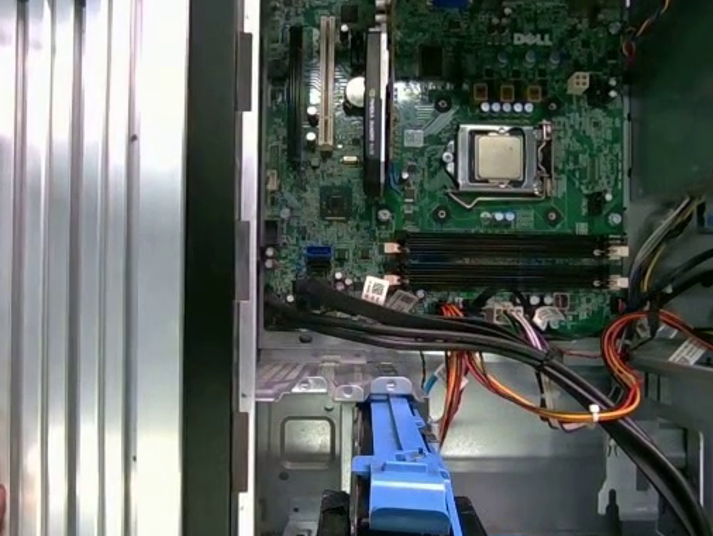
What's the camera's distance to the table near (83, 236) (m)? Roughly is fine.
0.39 m
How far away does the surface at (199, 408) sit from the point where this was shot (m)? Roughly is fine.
0.21 m
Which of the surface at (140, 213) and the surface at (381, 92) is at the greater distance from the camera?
the surface at (140, 213)
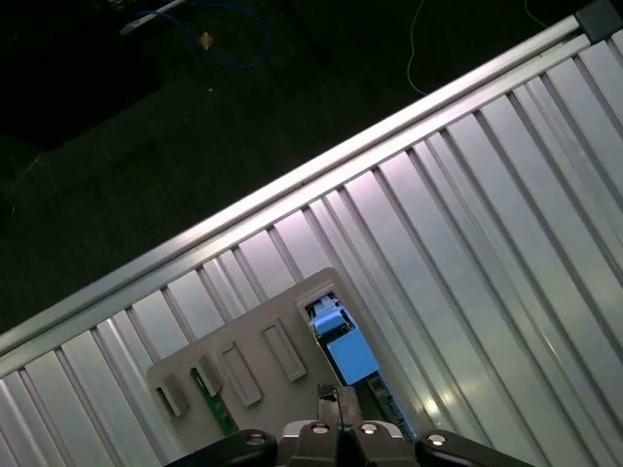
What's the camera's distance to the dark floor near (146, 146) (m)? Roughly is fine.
1.21 m
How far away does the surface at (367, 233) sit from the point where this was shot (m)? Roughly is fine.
0.38 m
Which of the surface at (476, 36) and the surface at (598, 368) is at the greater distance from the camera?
the surface at (476, 36)
